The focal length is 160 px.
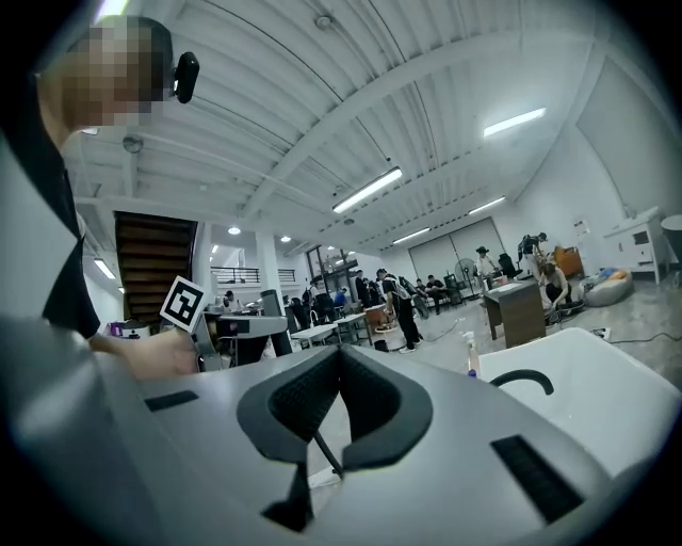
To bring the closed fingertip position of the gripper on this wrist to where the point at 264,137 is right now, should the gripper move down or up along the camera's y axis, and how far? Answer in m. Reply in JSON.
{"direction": "up", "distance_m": 1.457}

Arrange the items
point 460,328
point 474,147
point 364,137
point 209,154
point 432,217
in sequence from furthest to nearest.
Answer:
point 432,217
point 460,328
point 474,147
point 364,137
point 209,154

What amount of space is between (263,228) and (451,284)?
540.9cm

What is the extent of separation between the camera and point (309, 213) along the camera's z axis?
9.935 ft

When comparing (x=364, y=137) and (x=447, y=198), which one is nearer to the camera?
(x=364, y=137)

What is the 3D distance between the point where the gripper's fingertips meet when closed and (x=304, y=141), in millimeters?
2023

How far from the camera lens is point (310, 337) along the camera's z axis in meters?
2.247

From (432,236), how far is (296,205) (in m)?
4.288

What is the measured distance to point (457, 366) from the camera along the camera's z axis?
1.551 metres

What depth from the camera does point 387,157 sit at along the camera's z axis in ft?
6.713

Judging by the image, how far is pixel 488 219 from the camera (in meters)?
3.846

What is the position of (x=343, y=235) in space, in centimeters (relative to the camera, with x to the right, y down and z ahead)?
(1.4, -89.5, 435.5)

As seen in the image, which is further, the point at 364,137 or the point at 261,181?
the point at 261,181

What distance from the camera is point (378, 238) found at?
483.6 centimetres

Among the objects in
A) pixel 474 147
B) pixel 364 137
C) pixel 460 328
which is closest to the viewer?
pixel 364 137

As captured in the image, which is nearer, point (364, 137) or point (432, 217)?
point (364, 137)

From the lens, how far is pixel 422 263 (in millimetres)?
5028

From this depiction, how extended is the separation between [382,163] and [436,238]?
3.620 metres

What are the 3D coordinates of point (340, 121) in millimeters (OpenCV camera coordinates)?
(-26, -1415, 1241)

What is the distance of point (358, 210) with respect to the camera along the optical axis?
3.268 metres

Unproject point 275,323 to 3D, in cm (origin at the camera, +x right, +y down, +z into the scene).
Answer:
(-10.3, 8.5, 22.8)

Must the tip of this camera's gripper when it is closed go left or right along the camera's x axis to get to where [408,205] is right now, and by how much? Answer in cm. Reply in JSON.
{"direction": "right", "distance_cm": 157.5}

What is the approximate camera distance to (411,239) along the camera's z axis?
507.0 cm

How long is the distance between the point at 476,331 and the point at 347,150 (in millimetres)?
3504

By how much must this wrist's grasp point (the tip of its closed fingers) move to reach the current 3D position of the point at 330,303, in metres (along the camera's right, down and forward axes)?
(-0.287, 0.799, 3.705)

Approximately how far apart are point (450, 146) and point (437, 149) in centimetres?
23.9

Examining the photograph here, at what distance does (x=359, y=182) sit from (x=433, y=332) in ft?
10.811
